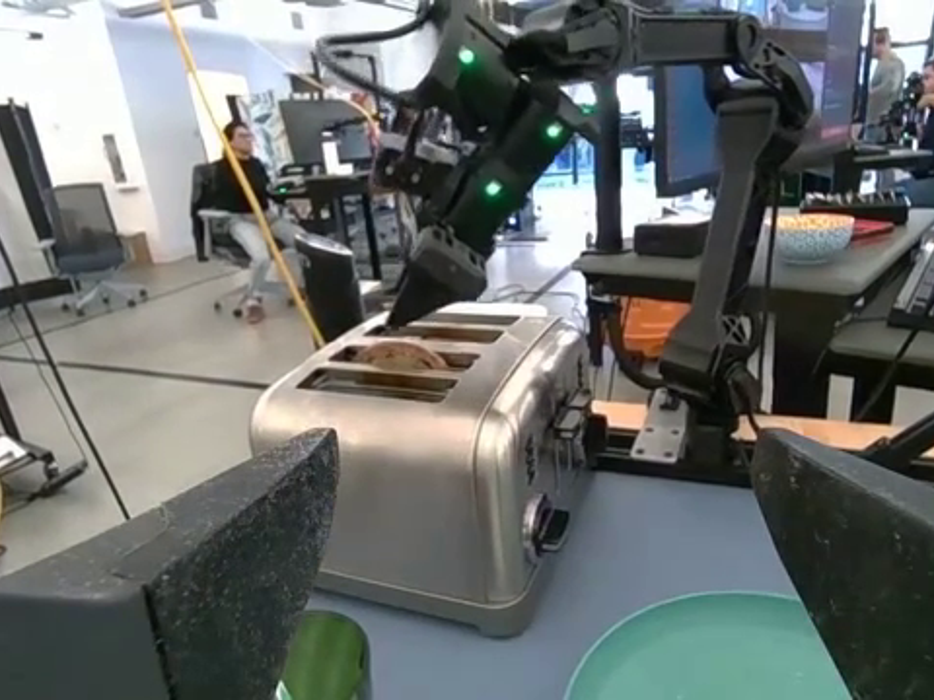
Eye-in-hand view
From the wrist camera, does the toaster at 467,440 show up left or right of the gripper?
For the toaster at 467,440, it's left.
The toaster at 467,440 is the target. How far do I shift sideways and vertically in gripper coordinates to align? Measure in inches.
The gripper should go 1.3 inches left and 6.2 inches down.
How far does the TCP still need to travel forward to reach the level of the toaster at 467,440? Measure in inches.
12.3 inches more.
